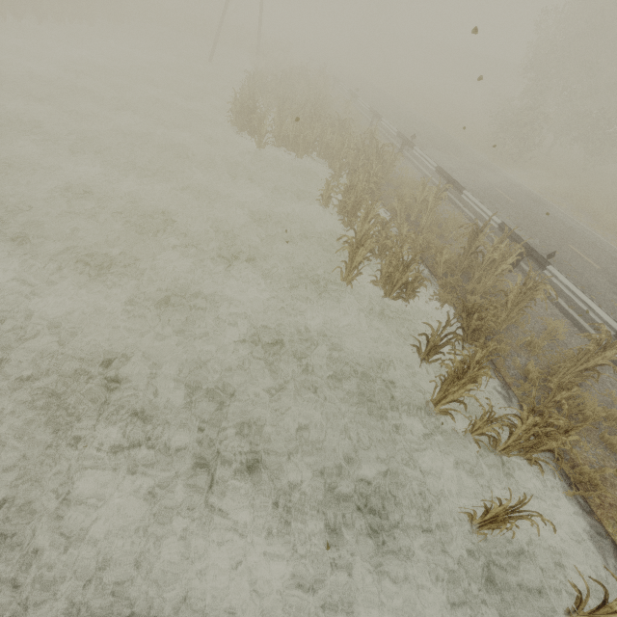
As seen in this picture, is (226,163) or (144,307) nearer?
(144,307)

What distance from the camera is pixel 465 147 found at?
71.1ft

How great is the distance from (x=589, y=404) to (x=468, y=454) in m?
2.63

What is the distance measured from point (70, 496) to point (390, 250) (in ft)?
26.6

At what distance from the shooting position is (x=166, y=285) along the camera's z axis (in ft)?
23.9

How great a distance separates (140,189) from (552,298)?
44.2 feet

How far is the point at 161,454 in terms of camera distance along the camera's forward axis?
15.5 feet

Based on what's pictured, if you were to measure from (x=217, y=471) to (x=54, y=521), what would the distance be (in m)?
2.01

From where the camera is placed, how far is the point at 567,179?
22.1 meters

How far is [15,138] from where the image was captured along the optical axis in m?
10.3

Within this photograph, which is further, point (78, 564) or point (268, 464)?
point (268, 464)

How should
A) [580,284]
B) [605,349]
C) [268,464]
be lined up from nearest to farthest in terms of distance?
[268,464] → [605,349] → [580,284]

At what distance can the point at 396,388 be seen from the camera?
6648 mm

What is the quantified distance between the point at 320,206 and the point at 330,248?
226 centimetres

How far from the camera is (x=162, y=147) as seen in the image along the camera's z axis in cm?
1248

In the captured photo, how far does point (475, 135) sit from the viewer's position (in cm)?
2494

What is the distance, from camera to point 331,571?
4180 millimetres

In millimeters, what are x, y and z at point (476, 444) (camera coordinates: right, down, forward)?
(3317, 2689, 6082)

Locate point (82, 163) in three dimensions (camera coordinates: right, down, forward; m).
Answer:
(-7.52, -4.82, 10.26)

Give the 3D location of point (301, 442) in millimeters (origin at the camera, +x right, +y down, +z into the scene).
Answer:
(-125, 2330, 5344)

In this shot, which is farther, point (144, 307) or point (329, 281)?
point (329, 281)

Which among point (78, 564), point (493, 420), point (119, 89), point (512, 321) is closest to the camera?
point (78, 564)
